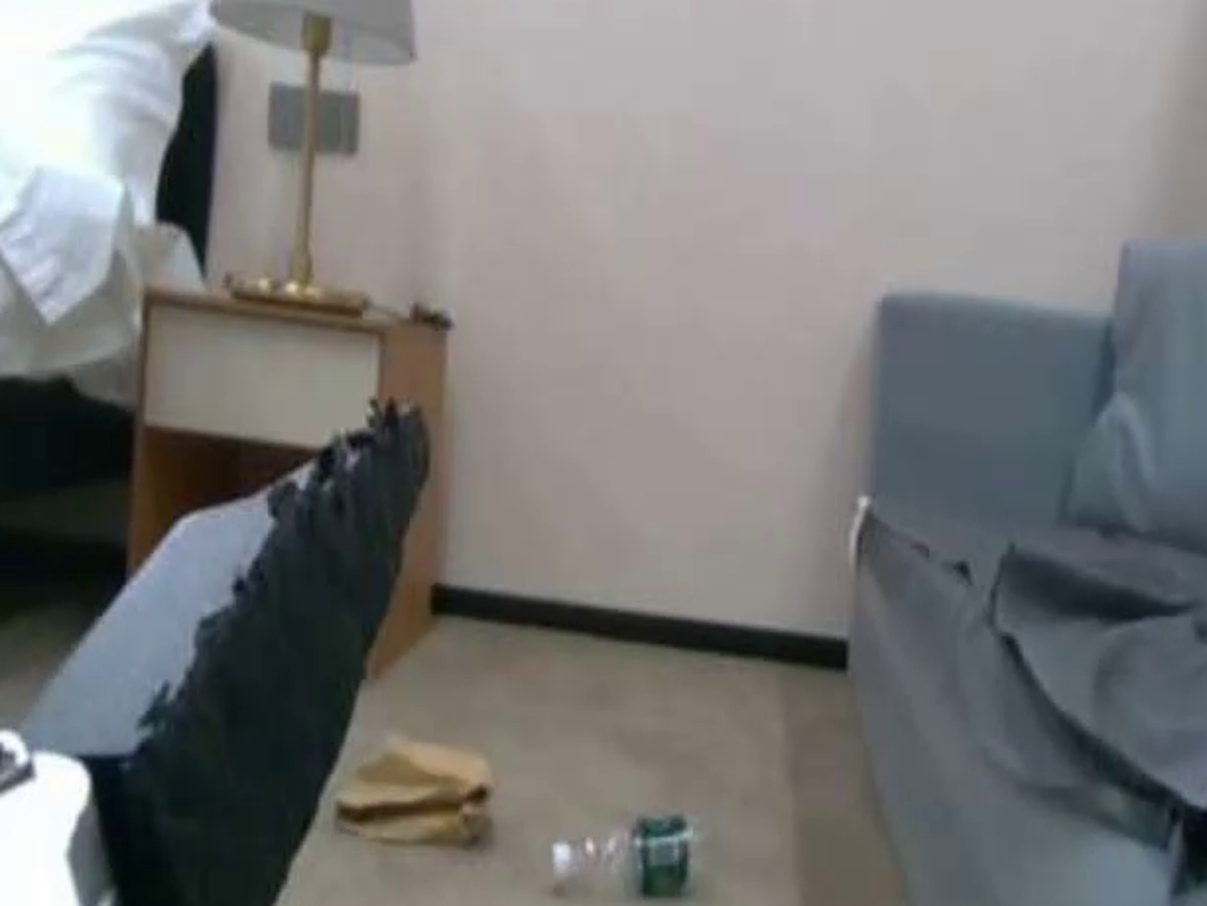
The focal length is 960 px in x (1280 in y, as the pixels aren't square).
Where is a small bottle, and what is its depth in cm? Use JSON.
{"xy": [644, 859], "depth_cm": 106.3}
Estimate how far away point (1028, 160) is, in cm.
187.7
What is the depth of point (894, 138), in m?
1.876
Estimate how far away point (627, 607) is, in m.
1.910
